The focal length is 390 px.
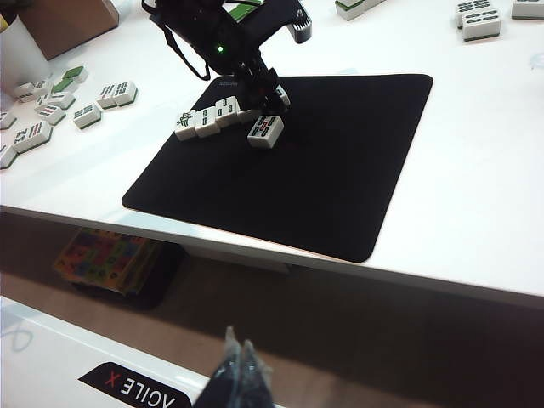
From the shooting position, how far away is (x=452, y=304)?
1.068 metres

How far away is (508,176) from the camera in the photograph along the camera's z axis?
1.240 ft

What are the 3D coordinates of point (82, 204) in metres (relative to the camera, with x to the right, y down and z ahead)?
(-0.292, 0.003, 0.585)

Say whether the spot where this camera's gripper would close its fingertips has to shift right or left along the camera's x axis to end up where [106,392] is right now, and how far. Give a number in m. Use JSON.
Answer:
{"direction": "left", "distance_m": 0.158}

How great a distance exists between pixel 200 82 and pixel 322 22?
0.242 m

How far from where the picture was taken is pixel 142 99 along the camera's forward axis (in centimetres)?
73.1

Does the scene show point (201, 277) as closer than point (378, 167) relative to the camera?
No

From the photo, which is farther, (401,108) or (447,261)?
(401,108)

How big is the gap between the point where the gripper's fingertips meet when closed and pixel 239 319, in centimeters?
120.8

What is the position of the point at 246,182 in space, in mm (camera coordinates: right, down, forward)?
(-39, -26, 494)

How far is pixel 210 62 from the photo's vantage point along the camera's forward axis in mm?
459

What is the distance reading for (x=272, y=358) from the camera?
113.8 cm

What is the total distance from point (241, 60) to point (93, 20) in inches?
29.55

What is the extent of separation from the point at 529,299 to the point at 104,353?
40.6cm

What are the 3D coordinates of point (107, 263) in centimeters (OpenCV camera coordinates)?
(-58.4, 20.8, 133.7)

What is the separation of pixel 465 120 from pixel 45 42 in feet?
3.406

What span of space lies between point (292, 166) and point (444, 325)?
0.799m

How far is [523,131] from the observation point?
0.405 meters

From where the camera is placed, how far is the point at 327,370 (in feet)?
3.506

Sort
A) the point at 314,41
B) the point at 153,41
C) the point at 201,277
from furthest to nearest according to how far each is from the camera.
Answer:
the point at 201,277, the point at 153,41, the point at 314,41

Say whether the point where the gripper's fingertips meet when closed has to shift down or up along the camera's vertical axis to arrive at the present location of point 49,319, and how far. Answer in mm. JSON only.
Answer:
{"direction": "down", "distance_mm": 107}

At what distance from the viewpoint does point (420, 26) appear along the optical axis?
58.0cm

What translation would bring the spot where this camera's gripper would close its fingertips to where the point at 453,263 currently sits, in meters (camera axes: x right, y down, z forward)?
(0.165, 0.017, 0.248)

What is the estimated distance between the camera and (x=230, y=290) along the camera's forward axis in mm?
1329

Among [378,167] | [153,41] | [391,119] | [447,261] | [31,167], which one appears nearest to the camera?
[447,261]

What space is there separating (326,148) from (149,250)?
3.407ft

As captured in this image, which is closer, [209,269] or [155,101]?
[155,101]
